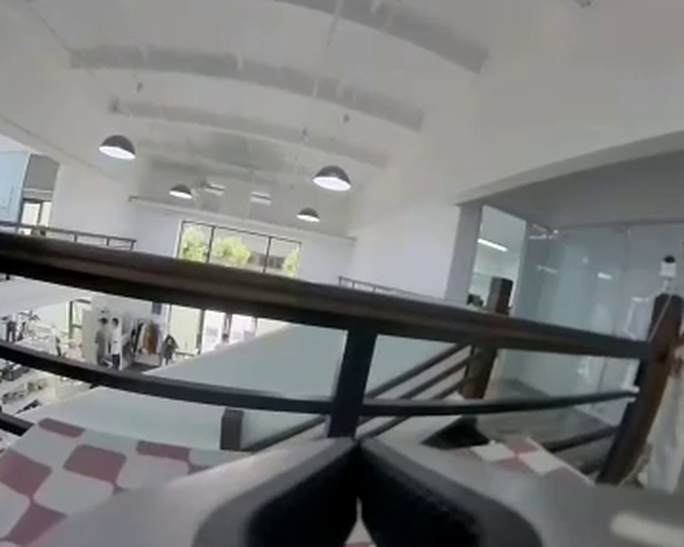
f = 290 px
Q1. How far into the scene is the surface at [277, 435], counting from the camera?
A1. 177.2 centimetres.

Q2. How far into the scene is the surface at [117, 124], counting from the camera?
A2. 398.1 centimetres.

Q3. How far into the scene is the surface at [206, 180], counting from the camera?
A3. 528.4 centimetres.

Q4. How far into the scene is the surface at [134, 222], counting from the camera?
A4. 484.2 centimetres.

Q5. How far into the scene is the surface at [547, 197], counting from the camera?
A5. 280.0 centimetres.

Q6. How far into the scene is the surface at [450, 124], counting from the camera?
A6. 327.5 centimetres.

